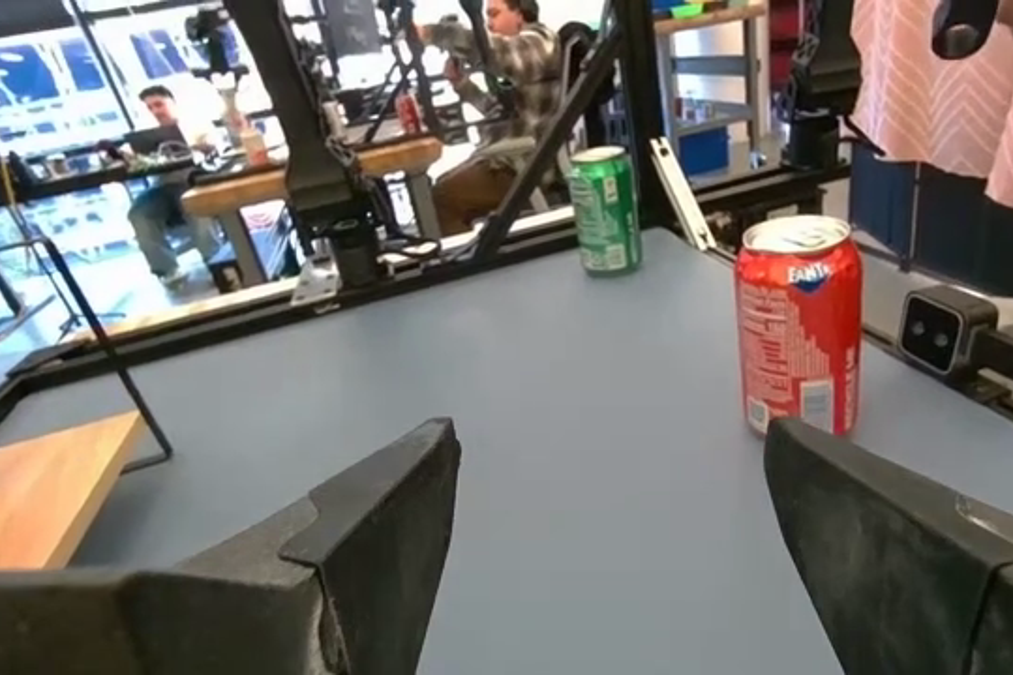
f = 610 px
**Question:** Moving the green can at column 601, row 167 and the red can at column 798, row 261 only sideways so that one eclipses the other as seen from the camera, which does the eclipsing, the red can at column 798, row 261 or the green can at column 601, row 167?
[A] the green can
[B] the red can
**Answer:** [B]

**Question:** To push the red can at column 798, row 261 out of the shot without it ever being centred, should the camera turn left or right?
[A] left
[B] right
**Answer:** [A]

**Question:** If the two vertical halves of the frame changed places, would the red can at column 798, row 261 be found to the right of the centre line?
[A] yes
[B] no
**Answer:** [B]

